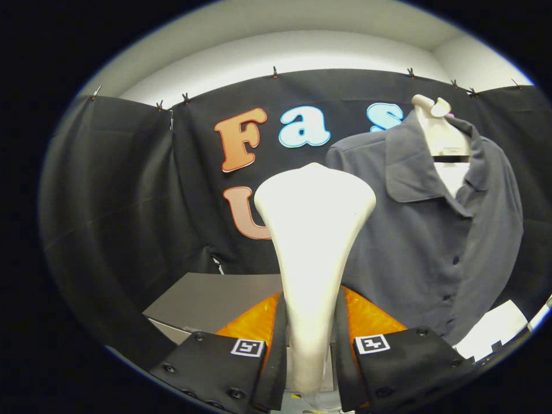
Camera-wise, point x=422, y=225 or the white garment steamer @ x=312, y=241, which is closer? Reply in plain English.
The white garment steamer @ x=312, y=241 is closest.

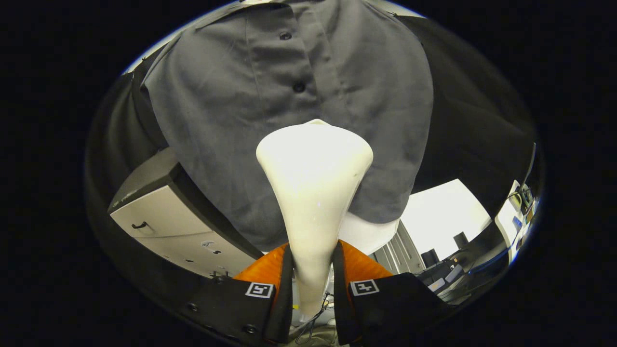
Camera-wise, the steamer @ x=313, y=193 or the grey shirt @ x=289, y=106, which is closer? Reply in plain English.
The steamer is closest.

